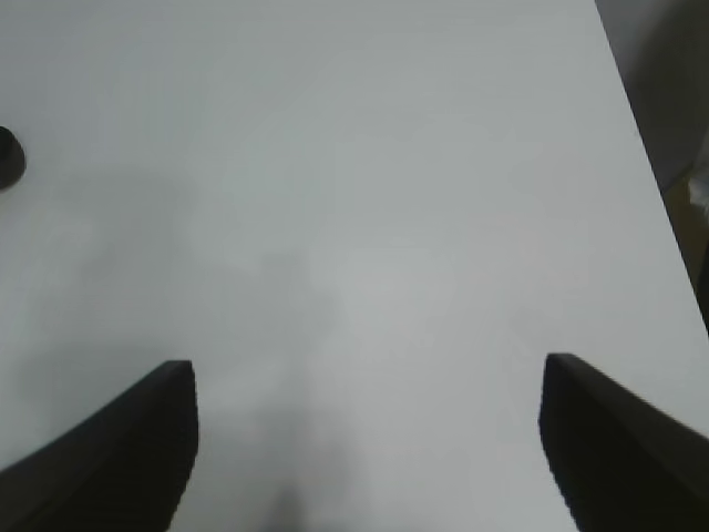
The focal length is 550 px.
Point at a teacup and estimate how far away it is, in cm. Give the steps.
Pixel: (6, 155)
Endpoints: (13, 134), (13, 185)
Span in pixels = 185 - 134 = 51 px
Physical span: about 3.7 cm
Distance from the camera = focal length * physical span / span in pixels = 550 * 3.7 / 51 = 39.9 cm
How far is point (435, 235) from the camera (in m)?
0.407
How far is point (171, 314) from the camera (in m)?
0.375
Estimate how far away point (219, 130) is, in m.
0.447
